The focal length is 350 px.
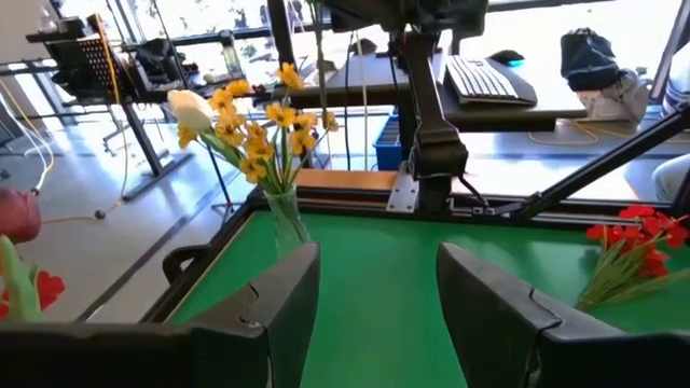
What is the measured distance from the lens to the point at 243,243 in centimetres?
62.5

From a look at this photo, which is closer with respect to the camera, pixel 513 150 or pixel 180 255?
pixel 180 255

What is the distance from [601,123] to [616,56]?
53.1 cm

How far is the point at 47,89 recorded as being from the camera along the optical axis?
3.64 metres

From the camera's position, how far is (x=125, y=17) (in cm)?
301.7

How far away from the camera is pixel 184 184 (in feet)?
8.80

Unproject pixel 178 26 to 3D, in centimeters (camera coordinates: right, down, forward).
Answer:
(-154.2, -155.4, 314.0)

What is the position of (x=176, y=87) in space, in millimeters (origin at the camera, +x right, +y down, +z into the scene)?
(-981, -626, 1979)

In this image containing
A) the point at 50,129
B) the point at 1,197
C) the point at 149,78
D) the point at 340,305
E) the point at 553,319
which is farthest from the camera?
the point at 50,129

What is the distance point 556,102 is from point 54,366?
981mm

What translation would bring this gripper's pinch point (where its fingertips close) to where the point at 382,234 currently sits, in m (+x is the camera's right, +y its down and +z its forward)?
(0.048, 0.044, 0.489)

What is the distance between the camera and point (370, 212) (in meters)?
0.64

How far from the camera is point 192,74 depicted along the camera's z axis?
2205mm

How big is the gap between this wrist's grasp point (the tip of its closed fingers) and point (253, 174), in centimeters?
31.1

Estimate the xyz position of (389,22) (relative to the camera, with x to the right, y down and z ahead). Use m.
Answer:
(0.042, -0.178, 0.352)

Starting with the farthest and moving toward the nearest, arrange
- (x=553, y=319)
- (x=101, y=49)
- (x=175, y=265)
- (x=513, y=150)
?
(x=513, y=150) → (x=101, y=49) → (x=175, y=265) → (x=553, y=319)

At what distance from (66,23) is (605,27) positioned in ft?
11.53

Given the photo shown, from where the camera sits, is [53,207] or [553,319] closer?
[553,319]

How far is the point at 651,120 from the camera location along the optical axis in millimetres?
2451

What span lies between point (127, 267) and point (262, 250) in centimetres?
174.3

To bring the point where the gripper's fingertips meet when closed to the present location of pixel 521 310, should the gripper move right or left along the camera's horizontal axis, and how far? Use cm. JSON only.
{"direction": "right", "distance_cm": 2.2}

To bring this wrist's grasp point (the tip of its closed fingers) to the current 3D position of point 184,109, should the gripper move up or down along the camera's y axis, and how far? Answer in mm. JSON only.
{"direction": "up", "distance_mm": 102}

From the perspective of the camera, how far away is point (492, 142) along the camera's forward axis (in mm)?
2561

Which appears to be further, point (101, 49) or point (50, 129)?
point (50, 129)

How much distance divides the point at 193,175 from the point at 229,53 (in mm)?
1252

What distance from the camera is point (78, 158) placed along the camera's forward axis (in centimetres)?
337.7

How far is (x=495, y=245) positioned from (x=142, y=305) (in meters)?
1.74
